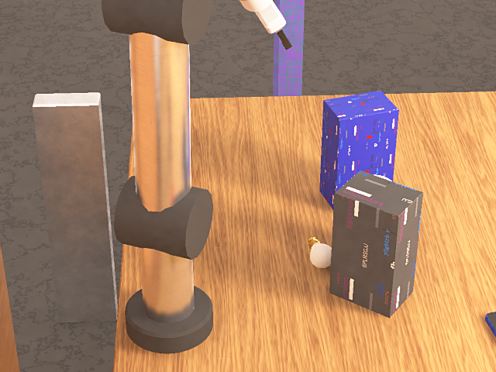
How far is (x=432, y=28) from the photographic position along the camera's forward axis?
173.50 inches

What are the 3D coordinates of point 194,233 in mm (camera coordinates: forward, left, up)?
(1405, 67, -60)

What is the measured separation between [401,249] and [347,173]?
0.841 feet

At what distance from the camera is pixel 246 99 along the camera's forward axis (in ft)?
6.786

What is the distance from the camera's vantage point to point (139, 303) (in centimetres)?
151.8

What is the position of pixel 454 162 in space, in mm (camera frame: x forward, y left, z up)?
(1885, -350, 40)

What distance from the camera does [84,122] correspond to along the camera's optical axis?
8.469 ft

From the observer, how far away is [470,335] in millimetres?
1515

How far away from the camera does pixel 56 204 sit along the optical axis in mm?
2703

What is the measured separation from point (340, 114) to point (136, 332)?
0.464 metres

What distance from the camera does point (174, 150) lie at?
1.346 m

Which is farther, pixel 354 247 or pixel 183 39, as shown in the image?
pixel 354 247

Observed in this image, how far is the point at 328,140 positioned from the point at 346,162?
0.045m

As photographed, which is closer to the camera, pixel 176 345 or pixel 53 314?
pixel 176 345

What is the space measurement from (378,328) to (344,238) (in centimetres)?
13.2

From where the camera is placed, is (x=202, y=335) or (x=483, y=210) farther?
(x=483, y=210)

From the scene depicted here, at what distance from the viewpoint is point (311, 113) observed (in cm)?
202.5
